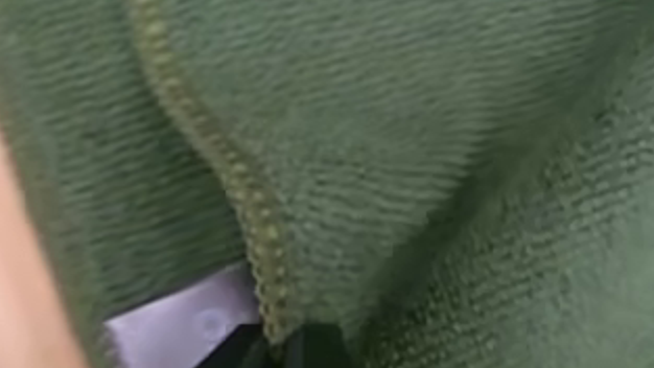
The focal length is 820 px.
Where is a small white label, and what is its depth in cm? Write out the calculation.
Location: (184, 329)
Edge pixels: (120, 367), (256, 299)
Size in the image = √((256 - 120)² + (367 - 299)²) = 152 px
Real size ≈ 2.5 cm
Distance = focal length × real size / size in the image = 820 × 2.5 / 152 = 13.5 cm
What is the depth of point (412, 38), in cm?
15.8
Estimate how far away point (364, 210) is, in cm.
14.9
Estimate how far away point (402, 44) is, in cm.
15.7
